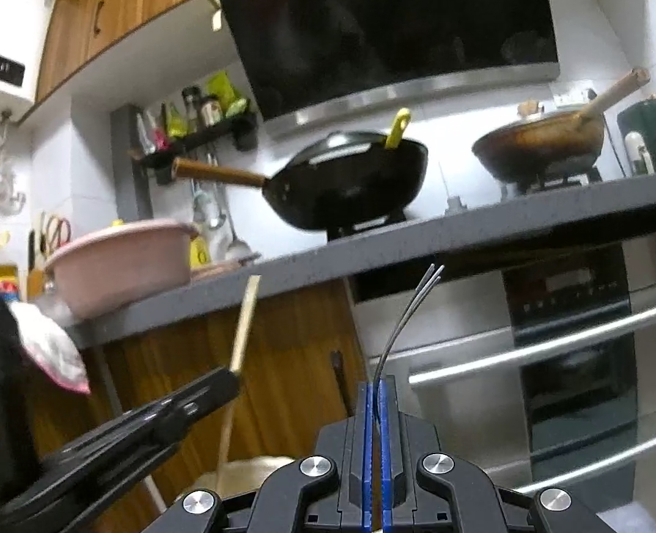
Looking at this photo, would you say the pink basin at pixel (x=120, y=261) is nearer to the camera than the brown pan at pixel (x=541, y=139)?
yes
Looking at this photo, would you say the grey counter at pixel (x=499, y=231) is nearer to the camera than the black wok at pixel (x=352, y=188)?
yes
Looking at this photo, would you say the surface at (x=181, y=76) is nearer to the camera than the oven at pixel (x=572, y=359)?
no
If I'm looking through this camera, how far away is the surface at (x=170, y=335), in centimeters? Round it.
56 cm from the camera.
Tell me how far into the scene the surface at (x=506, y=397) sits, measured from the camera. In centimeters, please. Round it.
The depth is 45 cm.
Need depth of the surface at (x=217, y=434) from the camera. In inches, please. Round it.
Roughly 22 in.
